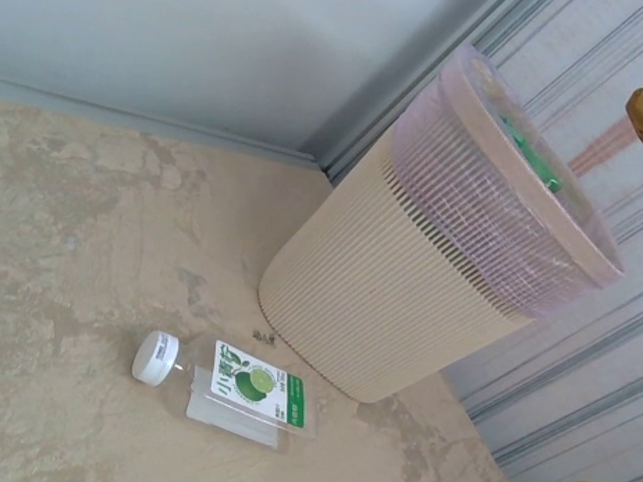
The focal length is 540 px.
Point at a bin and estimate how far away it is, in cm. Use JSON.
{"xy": [400, 287], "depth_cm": 46.4}
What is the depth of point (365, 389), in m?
0.584
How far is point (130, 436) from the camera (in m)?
0.389
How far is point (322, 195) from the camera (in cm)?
83.3
